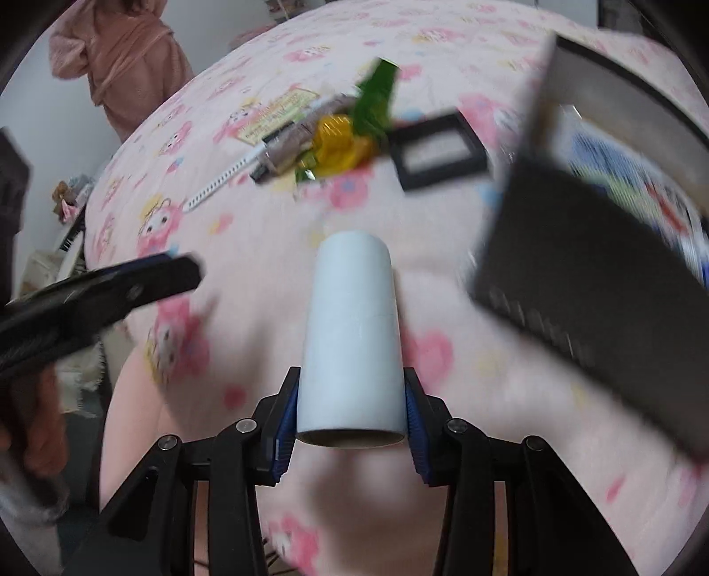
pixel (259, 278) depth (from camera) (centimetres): 18
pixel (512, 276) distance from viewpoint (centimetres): 11
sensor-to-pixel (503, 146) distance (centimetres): 17
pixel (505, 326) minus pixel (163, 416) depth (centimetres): -4
